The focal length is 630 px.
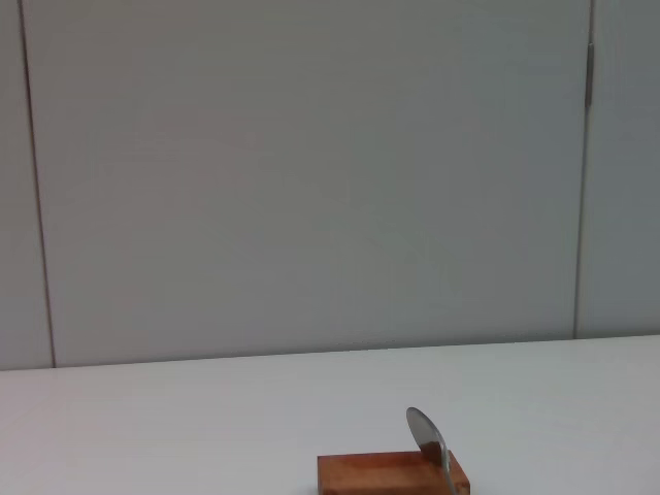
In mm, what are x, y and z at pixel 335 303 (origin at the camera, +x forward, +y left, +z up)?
(477, -10, -41)

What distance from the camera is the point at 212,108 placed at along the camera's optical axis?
43.8cm

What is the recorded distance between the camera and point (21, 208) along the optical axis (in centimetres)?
43.3

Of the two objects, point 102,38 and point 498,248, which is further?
point 498,248

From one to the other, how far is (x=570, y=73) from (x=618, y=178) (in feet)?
0.296

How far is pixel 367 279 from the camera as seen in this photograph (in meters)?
0.477

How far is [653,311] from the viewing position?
51.1cm

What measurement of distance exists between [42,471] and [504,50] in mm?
398

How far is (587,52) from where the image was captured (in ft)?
1.536

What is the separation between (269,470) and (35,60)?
0.304 metres

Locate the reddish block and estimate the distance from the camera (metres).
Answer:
(387, 475), 0.257 metres

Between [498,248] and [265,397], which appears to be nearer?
[265,397]

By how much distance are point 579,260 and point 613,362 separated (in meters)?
0.087

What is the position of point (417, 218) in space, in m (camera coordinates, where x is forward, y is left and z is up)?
(0.473, -0.071, 0.024)

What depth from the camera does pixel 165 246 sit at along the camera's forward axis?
0.452 meters

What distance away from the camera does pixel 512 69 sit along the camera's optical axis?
0.463 m

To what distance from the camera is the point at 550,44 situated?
463mm
